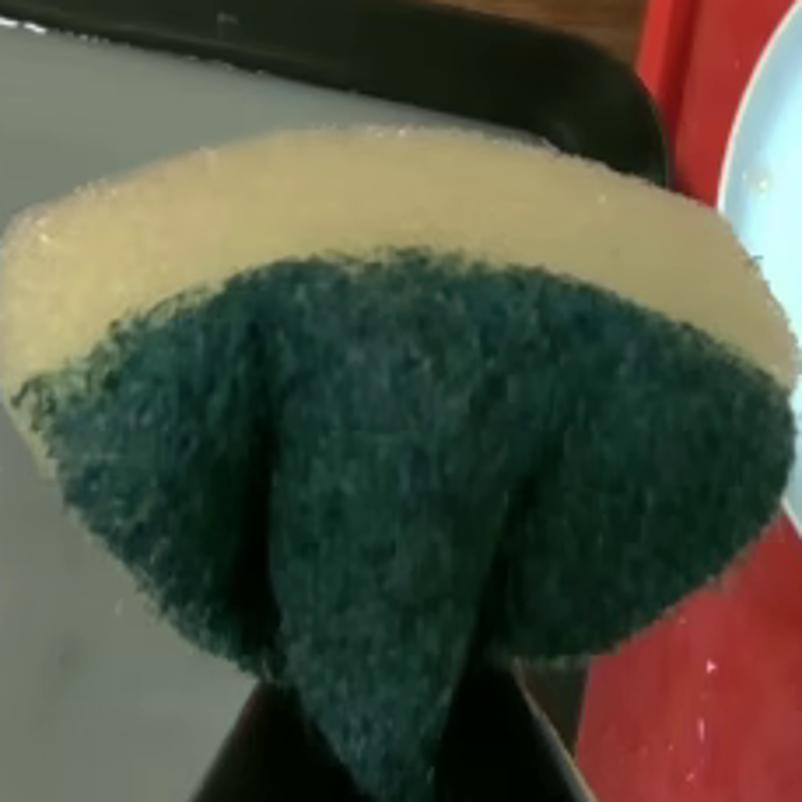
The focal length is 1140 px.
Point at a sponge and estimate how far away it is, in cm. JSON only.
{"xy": [401, 358], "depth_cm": 7.0}
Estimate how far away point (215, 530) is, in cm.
7.6
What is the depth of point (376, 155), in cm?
7.7
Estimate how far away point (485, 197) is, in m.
0.074
